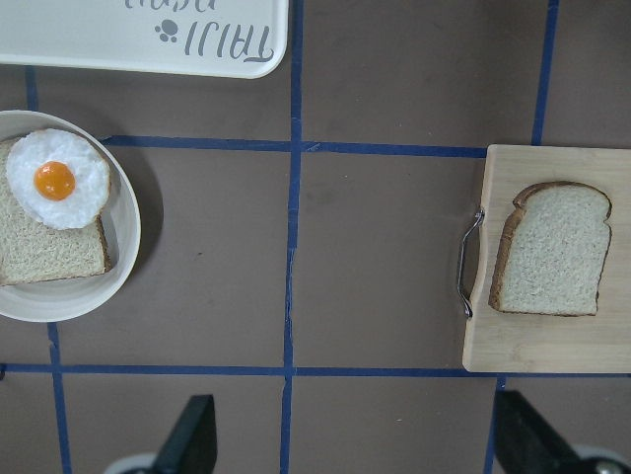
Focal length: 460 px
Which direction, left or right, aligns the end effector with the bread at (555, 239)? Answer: right
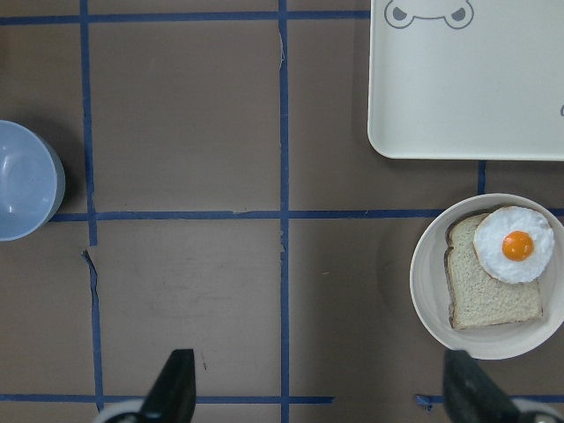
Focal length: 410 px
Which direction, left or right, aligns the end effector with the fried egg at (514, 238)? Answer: right
